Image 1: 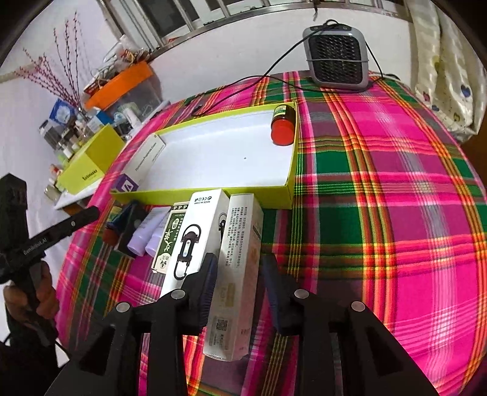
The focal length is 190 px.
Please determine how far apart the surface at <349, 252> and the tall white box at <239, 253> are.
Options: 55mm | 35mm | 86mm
86mm
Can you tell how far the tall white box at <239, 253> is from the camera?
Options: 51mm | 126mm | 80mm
126mm
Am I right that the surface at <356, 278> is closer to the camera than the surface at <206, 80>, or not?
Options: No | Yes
Yes
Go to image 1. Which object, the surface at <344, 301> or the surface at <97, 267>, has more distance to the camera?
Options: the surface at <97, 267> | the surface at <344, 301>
the surface at <97, 267>
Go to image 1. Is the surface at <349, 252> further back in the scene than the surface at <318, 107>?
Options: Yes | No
No
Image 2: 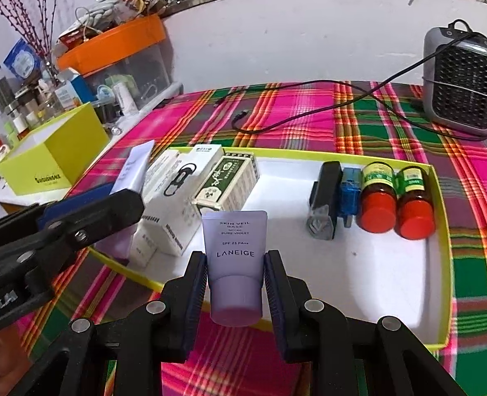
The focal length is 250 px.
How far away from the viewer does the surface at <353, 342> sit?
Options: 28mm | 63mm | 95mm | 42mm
63mm
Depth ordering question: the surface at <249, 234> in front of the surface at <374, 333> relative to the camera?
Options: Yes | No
No
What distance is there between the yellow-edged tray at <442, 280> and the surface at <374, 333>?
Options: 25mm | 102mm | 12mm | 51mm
102mm
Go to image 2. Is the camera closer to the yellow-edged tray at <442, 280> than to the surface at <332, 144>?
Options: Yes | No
Yes
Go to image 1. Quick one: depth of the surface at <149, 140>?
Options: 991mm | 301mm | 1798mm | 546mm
301mm
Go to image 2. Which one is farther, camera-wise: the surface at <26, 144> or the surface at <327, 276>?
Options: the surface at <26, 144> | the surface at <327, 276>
the surface at <26, 144>
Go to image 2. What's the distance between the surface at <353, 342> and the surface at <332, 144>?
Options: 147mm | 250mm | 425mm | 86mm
250mm
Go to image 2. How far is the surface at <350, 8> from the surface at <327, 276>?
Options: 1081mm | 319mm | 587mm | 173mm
587mm
